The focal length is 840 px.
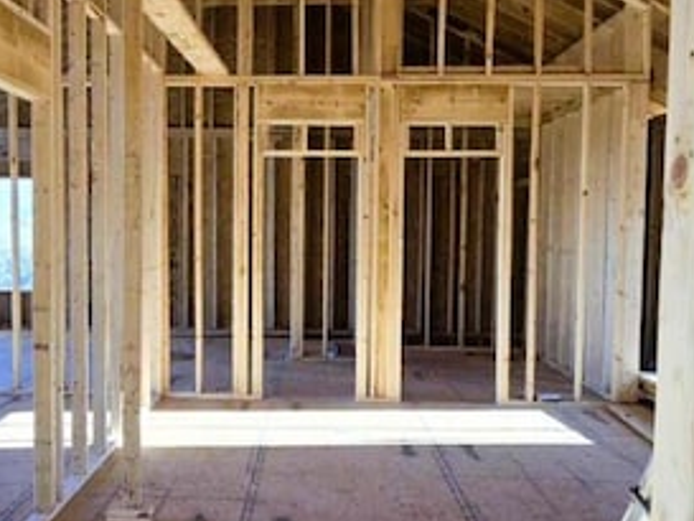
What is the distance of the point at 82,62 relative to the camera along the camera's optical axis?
448 cm

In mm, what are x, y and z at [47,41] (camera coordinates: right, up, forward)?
(-1450, 1052, 3925)

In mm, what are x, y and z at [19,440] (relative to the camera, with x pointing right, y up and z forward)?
(-2373, -1300, 5862)

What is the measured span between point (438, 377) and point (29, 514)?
5265 millimetres

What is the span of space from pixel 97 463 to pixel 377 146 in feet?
12.1

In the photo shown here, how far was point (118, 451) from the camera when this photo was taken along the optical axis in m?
5.75

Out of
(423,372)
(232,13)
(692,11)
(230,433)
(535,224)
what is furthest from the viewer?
(232,13)

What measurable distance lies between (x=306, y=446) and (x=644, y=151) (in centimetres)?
393

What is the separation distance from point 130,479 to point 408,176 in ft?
25.1

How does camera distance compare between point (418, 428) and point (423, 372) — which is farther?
point (423, 372)

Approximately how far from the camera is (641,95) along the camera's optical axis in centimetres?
747

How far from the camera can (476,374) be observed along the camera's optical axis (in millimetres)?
9061

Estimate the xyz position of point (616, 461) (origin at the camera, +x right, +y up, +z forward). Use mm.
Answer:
(1748, -1327, 5812)

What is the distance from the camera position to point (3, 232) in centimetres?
1326

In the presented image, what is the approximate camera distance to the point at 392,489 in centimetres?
502

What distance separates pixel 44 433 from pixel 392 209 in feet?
13.1

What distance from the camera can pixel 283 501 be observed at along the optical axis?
4693mm

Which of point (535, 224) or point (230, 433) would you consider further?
point (535, 224)

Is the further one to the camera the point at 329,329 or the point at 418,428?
the point at 329,329

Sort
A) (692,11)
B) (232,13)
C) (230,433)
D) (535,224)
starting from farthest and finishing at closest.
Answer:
(232,13)
(535,224)
(230,433)
(692,11)

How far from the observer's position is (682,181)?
108 cm

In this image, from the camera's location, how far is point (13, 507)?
14.6 ft

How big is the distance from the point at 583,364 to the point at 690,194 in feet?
24.2
